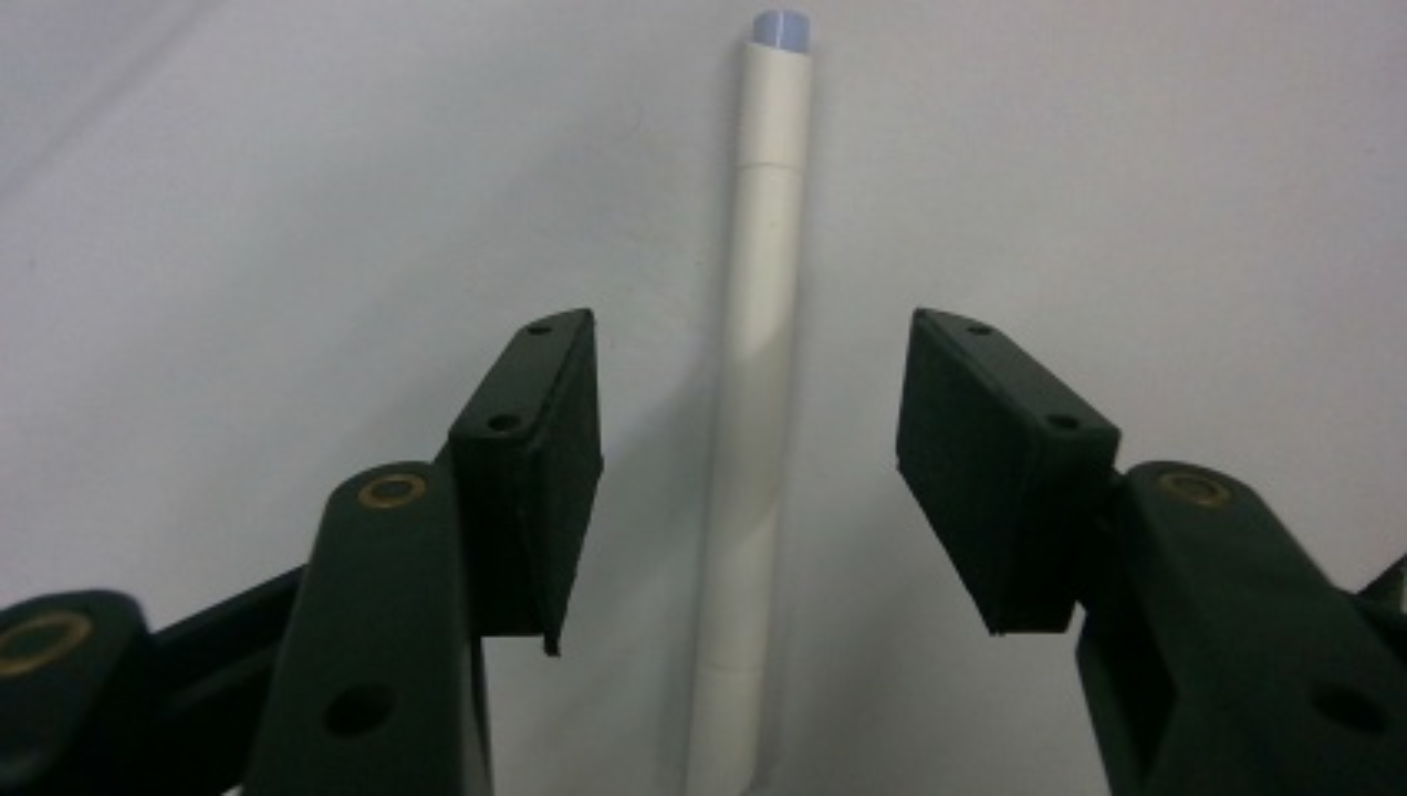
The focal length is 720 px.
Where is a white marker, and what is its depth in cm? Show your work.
Position in the image: (754, 416)
Opposite edges: (717, 401), (790, 407)
Size in pixels = sqrt((790 - 717)**2 + (407 - 401)**2) = 73 px
Real size ~ 1.4 cm
Depth = focal length * real size / size in pixels = 720 * 1.4 / 73 = 13.8 cm
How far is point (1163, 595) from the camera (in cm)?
6.2
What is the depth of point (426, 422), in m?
0.143
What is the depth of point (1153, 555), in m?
0.065
